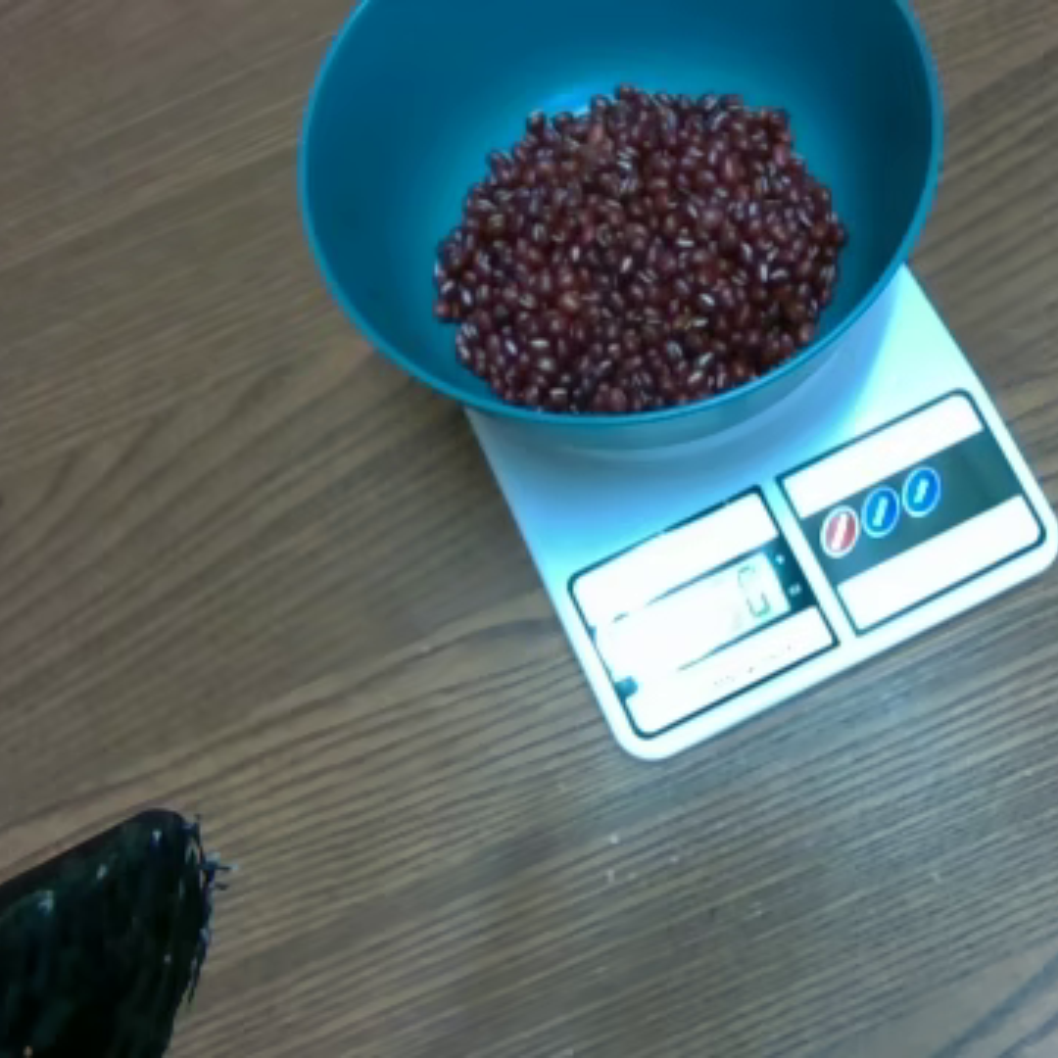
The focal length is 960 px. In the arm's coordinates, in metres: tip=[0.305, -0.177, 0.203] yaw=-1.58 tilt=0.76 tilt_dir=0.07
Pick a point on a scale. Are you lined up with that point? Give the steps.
Scale: at (762, 548)
Where the gripper would land if it went straight down: (715, 846)
Error right in the picture ≈ 0.016 m
Error up in the picture ≈ 0.088 m
Picture right, in the arm's axes = (cos(yaw), sin(yaw)) = (cos(-1.58), sin(-1.58)) = (-0.009, -1.000)
Picture up, in the arm's axes = (-sin(yaw), cos(yaw)) = (1.000, -0.009)
Move = error right × picture right + error up × picture up = 0.016 × (-0.009, -1.000) + 0.088 × (1.000, -0.009) = (0.088, -0.017) m
Goal = tip + move = (0.305, -0.177) + (0.088, -0.017) = (0.393, -0.194) m
Length of the move = √(0.088² + (-0.017)²) = 0.090 m
Lined up (within 0.02 m)? 0.090 ≥ 0.02, so no
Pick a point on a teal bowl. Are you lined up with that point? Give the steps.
Teal bowl: at (442, 69)
Where the gripper would land if it went straight down: (715, 846)
Error right in the picture ≈ -0.079 m
Error up in the picture ≈ 0.223 m
Picture right, in the arm's axes = (cos(yaw), sin(yaw)) = (cos(-1.58), sin(-1.58)) = (-0.009, -1.000)
Picture up, in the arm's axes = (-sin(yaw), cos(yaw)) = (1.000, -0.009)
Move = error right × picture right + error up × picture up = -0.079 × (-0.009, -1.000) + 0.223 × (1.000, -0.009) = (0.224, 0.077) m
Goal = tip + move = (0.305, -0.177) + (0.224, 0.077) = (0.529, -0.100) m
Length of the move = √(0.224² + 0.077²) = 0.237 m
Lined up (within 0.02 m)? 0.237 ≥ 0.02, so no
